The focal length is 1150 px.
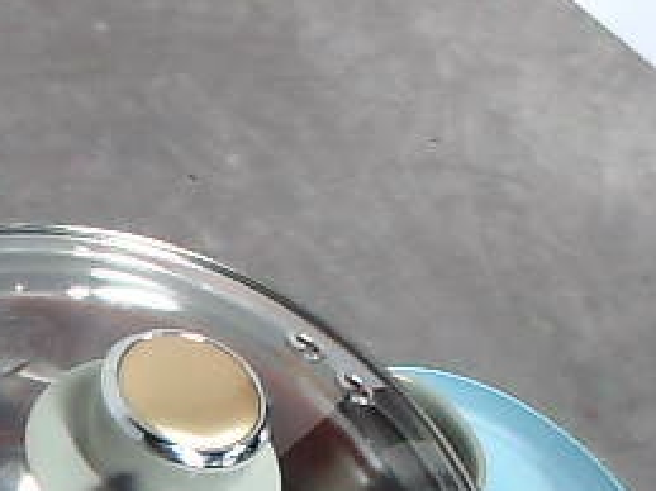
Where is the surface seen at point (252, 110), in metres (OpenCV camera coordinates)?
(-0.053, -0.095, 0.801)

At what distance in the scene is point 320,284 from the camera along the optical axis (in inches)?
26.76

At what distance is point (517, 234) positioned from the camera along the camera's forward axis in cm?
80.7

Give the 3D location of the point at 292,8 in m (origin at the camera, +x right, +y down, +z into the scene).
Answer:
(-0.030, -0.195, 0.952)

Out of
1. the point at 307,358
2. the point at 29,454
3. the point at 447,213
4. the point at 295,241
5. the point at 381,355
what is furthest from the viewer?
the point at 447,213

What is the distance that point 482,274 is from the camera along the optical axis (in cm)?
75.4

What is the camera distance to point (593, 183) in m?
0.910

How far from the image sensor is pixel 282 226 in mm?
710

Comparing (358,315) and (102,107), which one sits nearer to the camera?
(358,315)

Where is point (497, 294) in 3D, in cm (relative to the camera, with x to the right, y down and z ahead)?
(10.8, 3.2, 74.2)

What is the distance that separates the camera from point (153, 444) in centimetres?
27.1

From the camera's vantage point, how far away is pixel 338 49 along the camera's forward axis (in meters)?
0.924

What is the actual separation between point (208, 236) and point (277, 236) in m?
0.047

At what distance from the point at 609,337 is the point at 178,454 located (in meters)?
0.526

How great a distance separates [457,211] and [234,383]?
522 millimetres

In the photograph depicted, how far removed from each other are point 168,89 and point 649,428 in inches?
14.88

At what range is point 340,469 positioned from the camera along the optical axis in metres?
0.395

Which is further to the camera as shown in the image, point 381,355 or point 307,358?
point 381,355

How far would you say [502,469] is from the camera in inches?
24.05

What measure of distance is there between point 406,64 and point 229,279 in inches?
22.40

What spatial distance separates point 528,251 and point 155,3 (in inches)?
13.16

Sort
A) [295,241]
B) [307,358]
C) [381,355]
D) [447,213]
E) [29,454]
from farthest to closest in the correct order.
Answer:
[447,213], [295,241], [381,355], [307,358], [29,454]
